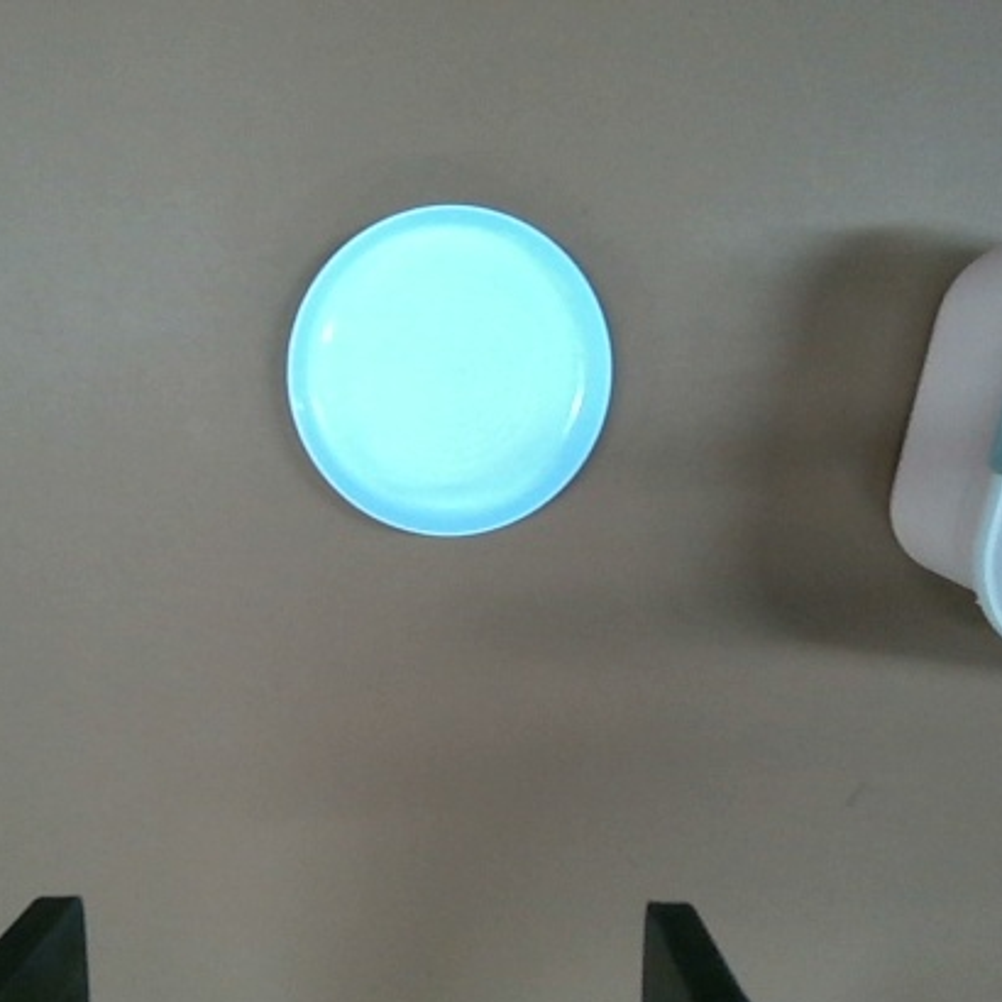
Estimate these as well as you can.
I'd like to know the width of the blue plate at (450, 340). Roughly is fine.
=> 19 cm
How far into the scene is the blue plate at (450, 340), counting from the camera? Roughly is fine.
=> 56 cm
